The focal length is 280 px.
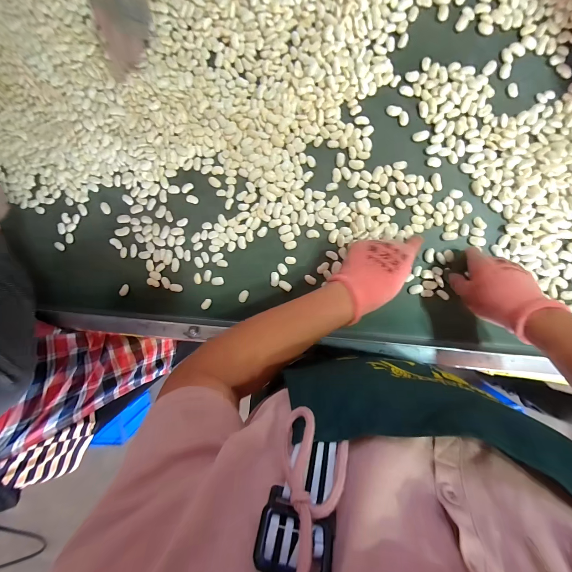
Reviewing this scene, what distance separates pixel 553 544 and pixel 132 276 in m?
0.559

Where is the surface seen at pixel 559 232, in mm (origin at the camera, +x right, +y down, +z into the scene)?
(404, -79, 408)

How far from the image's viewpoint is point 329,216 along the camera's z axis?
44.6 centimetres

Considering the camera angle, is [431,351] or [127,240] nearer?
[431,351]

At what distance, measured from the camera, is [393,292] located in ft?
1.164

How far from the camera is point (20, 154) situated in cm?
50.5

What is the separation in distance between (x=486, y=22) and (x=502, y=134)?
6.37 inches

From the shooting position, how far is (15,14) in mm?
488

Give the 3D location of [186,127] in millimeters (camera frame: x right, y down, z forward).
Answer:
(-166, -264, 462)

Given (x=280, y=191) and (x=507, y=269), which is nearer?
(x=507, y=269)

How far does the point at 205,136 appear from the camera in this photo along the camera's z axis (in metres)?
0.460

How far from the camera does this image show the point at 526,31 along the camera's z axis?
39.7 cm

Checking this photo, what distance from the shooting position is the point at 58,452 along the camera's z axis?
0.427m

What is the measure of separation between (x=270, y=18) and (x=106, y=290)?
0.518 meters

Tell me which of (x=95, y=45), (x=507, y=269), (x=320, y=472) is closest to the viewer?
(x=320, y=472)

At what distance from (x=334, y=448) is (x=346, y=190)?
370 mm

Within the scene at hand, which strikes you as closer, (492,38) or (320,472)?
(320,472)

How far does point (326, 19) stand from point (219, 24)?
0.562 ft

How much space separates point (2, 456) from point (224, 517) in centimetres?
41.1

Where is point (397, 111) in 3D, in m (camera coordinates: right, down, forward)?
(0.170, -0.265, 0.421)

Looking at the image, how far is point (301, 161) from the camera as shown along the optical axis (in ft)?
1.474

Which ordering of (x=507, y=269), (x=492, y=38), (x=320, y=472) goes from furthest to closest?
(x=492, y=38)
(x=507, y=269)
(x=320, y=472)

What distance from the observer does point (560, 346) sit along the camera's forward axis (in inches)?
11.69
